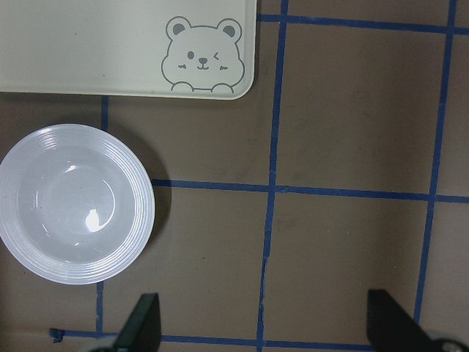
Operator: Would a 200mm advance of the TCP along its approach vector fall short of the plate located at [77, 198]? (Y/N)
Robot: Y
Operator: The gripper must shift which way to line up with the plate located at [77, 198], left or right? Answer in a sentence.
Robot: Compared with the jaws, the plate located at [77, 198] is off to the left.
